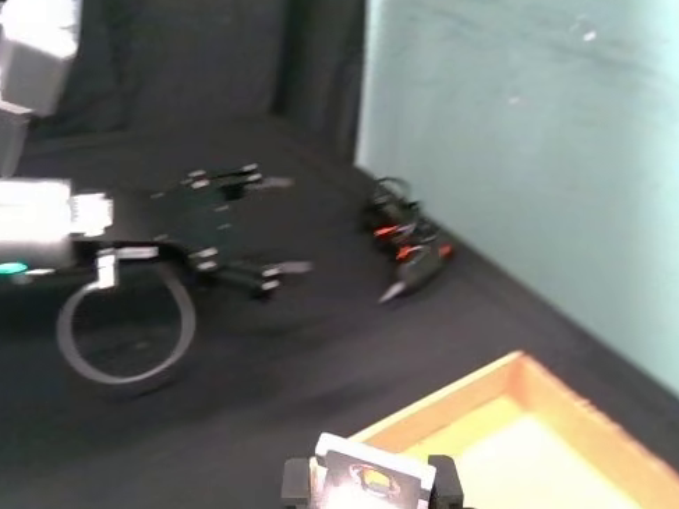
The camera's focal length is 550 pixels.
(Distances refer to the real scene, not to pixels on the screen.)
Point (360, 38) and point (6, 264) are 83.6 cm apart.
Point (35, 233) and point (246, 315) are 18.9 cm apart.
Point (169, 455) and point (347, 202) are 37.7 cm apart.
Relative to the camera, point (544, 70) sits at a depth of 79.2 cm.
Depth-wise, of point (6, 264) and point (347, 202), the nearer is point (6, 264).
